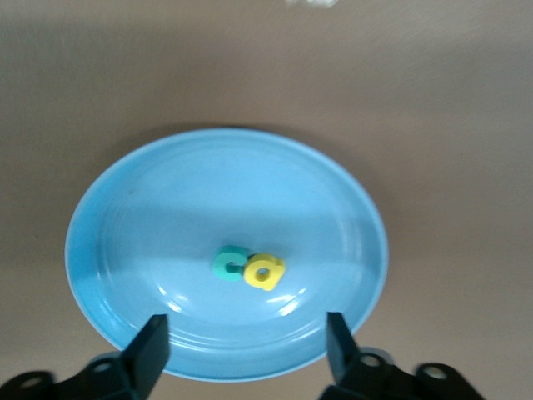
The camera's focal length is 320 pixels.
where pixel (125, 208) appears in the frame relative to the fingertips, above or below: above
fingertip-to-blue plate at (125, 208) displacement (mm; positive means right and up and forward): -76, 56, 33
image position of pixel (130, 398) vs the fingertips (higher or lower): lower
